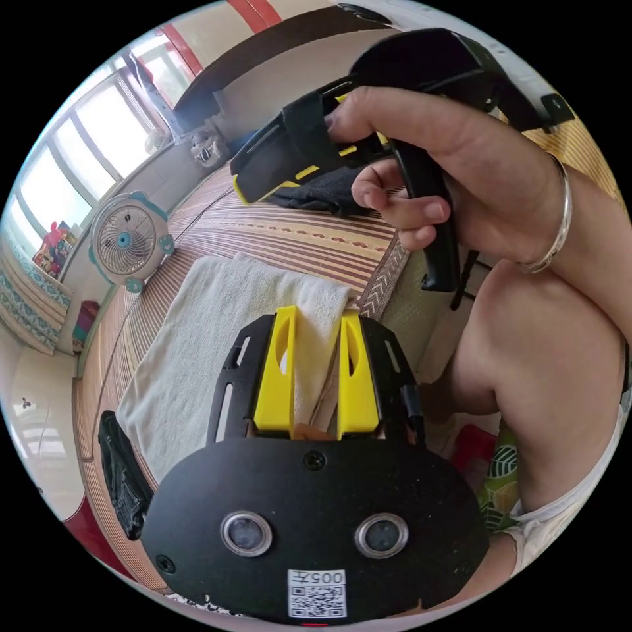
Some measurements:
Q1. Please give distance of the spot at (326,264) from the spot at (202,234). Report lengths in mm. Roughly is fine. Return JSON.
A1. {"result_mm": 571}

Q2. Please give distance of the spot at (322,265) from the spot at (378,255). Report lengths in mm. Roughly is fine. Return JSON.
A2. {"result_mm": 103}

Q3. Please give distance of the spot at (225,164) from the spot at (181,184). Report lengths in mm. Roughly is fine. Return JSON.
A3. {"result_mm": 533}

Q4. From where this photo was taken, how far away is the spot at (342,245) (mm)? Roughly is fine. Return JSON.
A4. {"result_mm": 336}

Q5. how far away is the spot at (378,255) from the camera in this shot
Report lengths in mm. Roughly is fine. Return JSON.
A5. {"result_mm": 303}

Q6. How far off is the spot at (181,184) from whoever took this picture (mm)? Roughly is fine. Return JSON.
A6. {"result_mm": 1300}

